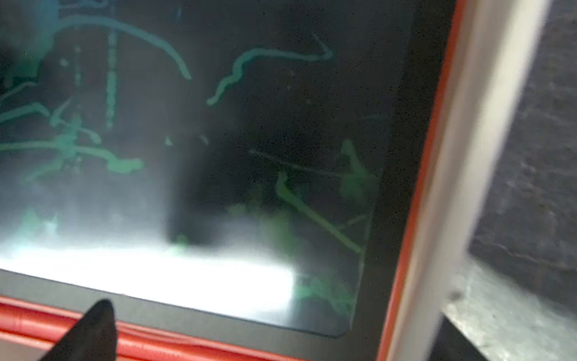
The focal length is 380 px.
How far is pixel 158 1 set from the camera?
79 millimetres

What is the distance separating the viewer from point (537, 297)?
0.116 m

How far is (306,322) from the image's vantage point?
0.340 ft

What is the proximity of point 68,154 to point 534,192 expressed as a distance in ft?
0.400

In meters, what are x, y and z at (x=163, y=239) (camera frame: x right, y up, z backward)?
(-0.032, -0.013, -0.099)

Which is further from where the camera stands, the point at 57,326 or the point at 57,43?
the point at 57,326

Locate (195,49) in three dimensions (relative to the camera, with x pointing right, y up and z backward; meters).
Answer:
(-0.021, 0.028, -0.082)

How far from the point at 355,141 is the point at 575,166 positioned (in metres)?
0.059

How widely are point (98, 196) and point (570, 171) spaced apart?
0.120 m

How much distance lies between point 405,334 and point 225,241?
1.90 inches

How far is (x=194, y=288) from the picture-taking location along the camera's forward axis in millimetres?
104

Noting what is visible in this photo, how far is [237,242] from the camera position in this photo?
99 millimetres

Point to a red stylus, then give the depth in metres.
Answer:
[230,359], 0.110 metres

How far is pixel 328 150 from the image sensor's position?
0.088 meters

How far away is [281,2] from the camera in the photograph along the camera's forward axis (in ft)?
0.258

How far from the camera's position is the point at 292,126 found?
0.285 feet
